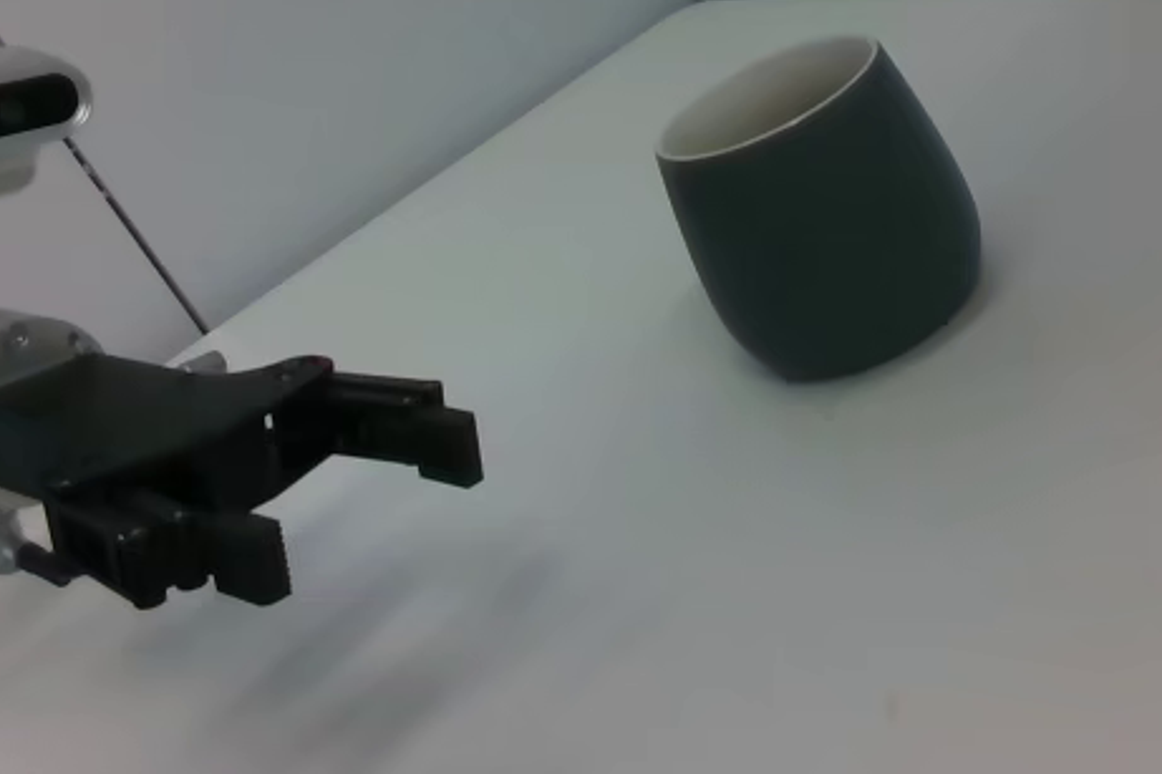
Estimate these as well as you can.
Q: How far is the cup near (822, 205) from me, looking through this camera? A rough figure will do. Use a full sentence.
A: The distance from the camera to the cup near (822, 205) is 46 cm.
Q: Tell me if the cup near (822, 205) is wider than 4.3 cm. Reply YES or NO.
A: YES.
